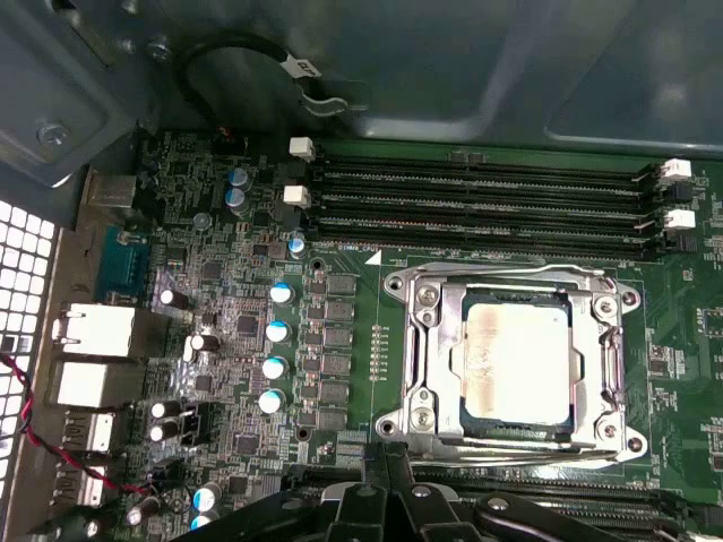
is the green motherboard at x=340, y=242 further away than 9cm from cam
(Y/N)
Answer: Y
is the cpu at x=514, y=362 further away than 10cm from cam
(Y/N)
Answer: Y
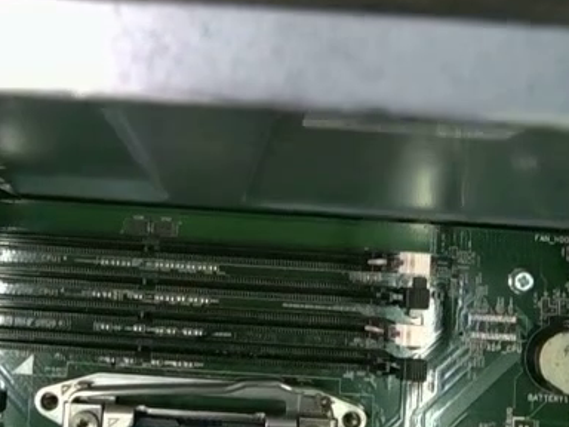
is pixel x=169, y=424 further away than 30cm from cam
(Y/N)
Answer: N
is pixel x=471, y=340 further away than 14cm from cam
(Y/N)
Answer: Y
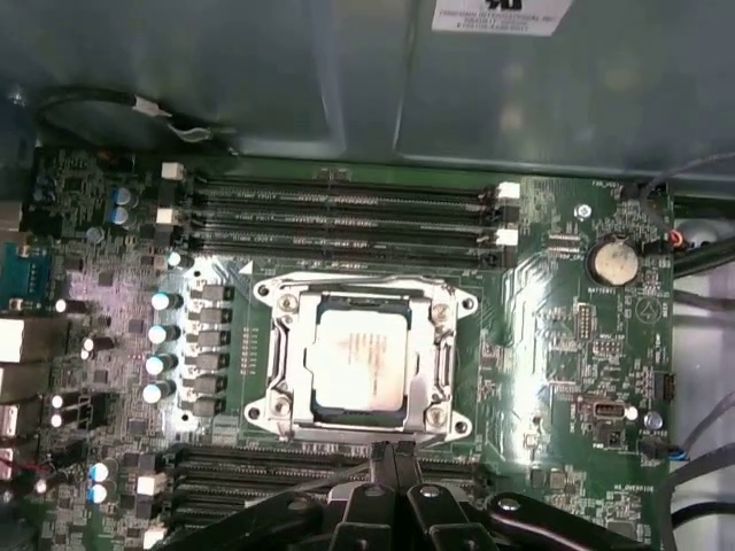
is the socket at x=361, y=356 further away than 10cm from cam
(Y/N)
Answer: Y
is pixel x=45, y=55 further away than 30cm from cam
(Y/N)
Answer: N
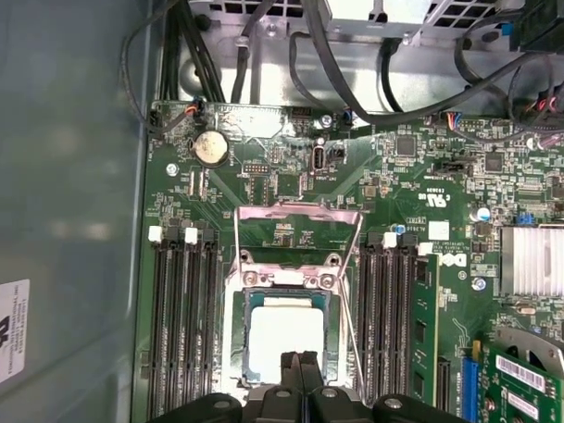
is the green motherboard at x=288, y=169 further away than 30cm from cam
(Y/N)
Answer: N
is pixel x=464, y=207 further away than 45cm from cam
(Y/N)
Answer: N
